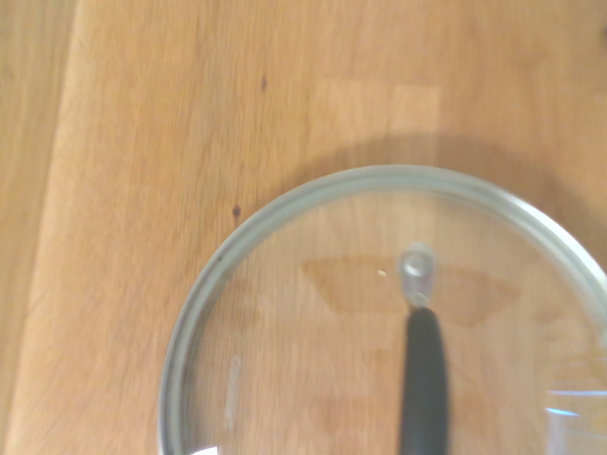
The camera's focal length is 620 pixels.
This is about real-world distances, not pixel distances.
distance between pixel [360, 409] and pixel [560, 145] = 13cm.
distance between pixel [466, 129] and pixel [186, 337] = 13cm.
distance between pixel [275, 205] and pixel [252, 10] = 8cm.
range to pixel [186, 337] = 23cm.
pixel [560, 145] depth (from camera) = 24cm.
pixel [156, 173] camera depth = 24cm.
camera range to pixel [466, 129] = 24cm.
